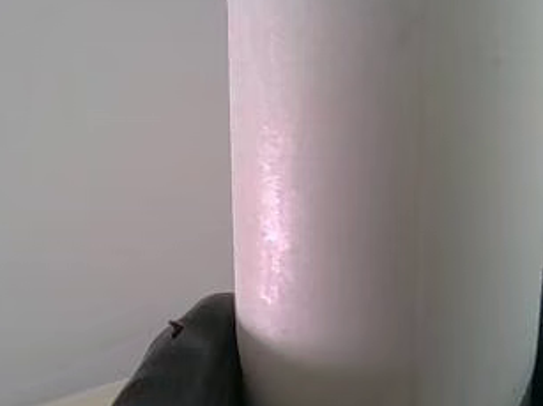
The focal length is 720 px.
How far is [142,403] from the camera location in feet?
0.217

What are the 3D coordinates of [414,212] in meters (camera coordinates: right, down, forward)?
(0.013, 0.001, 0.065)

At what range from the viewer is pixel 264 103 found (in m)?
0.071

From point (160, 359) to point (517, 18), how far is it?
48 millimetres

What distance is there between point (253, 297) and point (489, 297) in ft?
0.079

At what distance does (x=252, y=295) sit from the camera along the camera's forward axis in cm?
7.5

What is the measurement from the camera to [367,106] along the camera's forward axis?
65mm

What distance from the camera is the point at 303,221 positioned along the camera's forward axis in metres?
0.068

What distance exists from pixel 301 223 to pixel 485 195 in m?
0.018

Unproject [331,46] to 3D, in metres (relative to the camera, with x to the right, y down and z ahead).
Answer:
(0.005, -0.014, 0.065)

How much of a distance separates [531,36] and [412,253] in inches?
0.92

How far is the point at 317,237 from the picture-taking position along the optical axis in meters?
0.068

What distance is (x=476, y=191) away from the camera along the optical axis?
0.215 ft

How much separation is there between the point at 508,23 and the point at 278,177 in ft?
0.084

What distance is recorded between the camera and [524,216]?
0.225ft

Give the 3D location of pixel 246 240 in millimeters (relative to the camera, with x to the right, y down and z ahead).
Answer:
(-3, 4, 75)

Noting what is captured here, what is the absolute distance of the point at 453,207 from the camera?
6.5 centimetres

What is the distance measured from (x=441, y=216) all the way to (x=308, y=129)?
15 mm
